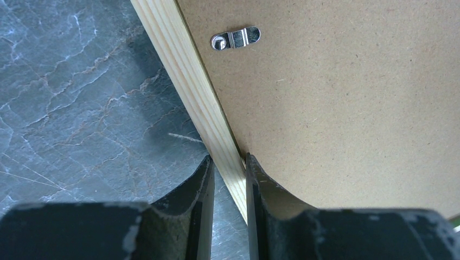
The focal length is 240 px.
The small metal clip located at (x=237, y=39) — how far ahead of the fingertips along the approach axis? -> 2.8 cm
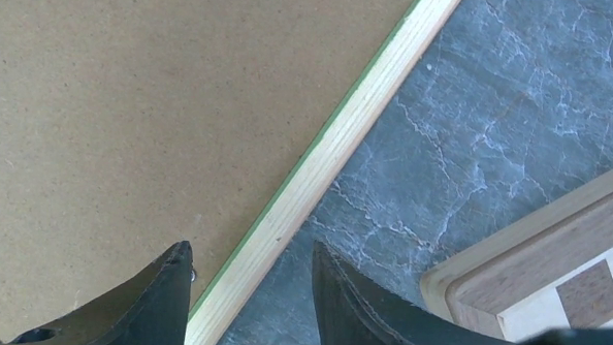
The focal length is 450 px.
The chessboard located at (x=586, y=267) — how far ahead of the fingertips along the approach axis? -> 2.7 cm
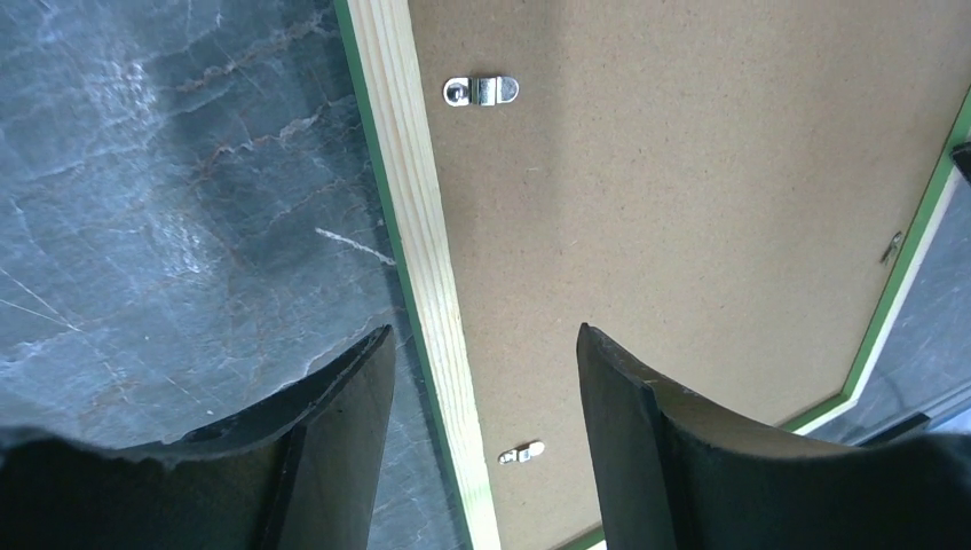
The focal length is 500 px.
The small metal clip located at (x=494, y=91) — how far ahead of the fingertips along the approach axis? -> 6.2 cm
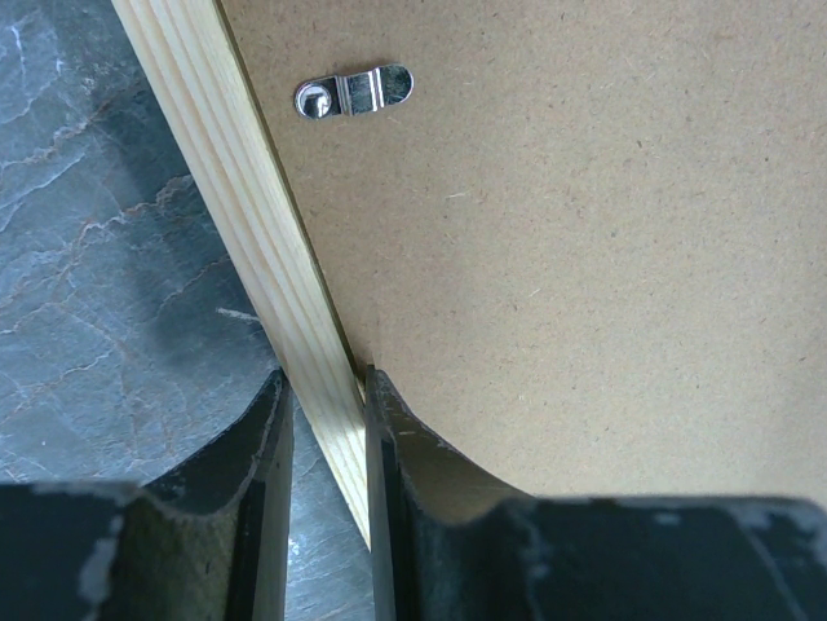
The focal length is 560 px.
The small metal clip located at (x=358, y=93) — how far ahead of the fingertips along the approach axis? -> 3.1 cm
